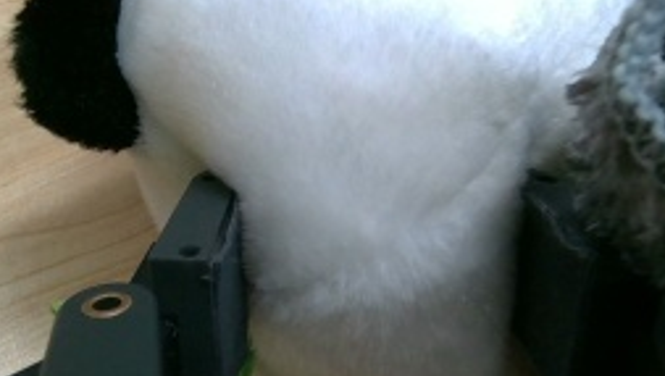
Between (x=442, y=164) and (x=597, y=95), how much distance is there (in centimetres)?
2.3

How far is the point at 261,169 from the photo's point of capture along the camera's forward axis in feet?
0.28

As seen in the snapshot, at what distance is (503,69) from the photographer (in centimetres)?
8.3

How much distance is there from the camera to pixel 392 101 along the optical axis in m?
0.08

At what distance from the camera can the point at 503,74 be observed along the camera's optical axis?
83mm

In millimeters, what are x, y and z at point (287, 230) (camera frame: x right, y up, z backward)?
(-7, -6, -88)

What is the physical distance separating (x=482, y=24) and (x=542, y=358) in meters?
0.05

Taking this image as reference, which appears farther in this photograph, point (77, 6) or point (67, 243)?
point (67, 243)

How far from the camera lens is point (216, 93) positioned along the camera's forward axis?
85 mm

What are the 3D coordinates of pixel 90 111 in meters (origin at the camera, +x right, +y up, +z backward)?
(-0.040, 0.013, -0.094)

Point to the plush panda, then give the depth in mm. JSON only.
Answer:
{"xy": [377, 122], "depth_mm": 82}

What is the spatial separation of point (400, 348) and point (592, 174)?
0.04m

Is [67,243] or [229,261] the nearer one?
[229,261]

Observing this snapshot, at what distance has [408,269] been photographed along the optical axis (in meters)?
0.09

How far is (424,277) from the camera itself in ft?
0.29

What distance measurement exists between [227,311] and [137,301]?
0.56 inches

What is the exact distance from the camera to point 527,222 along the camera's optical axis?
8.7 cm

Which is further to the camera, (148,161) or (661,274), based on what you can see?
(148,161)
